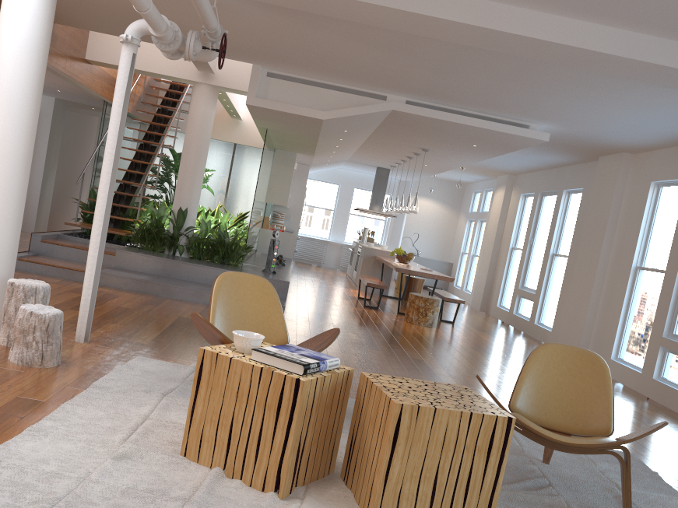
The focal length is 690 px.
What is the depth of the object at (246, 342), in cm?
317.9
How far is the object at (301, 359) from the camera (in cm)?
311.0
